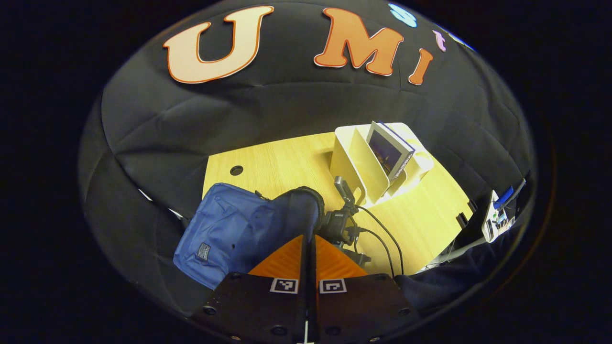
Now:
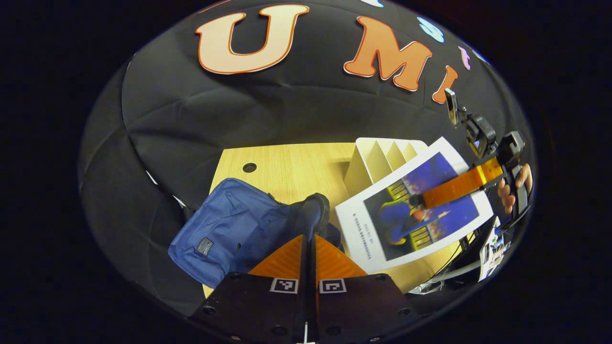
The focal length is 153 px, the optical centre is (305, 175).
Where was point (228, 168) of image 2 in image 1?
[216, 174]
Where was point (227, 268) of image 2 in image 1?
[226, 269]
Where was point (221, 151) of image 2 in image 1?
[207, 158]
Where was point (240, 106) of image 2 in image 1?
[218, 112]
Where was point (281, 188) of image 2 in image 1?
[270, 185]
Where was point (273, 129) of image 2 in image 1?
[253, 130]
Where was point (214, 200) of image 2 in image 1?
[207, 206]
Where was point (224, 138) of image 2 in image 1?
[208, 145]
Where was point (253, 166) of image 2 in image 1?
[240, 168]
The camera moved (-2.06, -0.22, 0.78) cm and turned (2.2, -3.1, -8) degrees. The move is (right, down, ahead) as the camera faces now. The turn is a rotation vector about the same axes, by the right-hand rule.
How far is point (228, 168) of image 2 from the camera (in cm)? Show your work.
Same point in image 1: (216, 174)
Lens distortion: too large to triangulate
Depth by eye: about 58.7 cm
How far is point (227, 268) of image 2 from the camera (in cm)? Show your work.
Same point in image 1: (226, 269)
Lens distortion: too large to triangulate
Depth by eye: about 24.1 cm
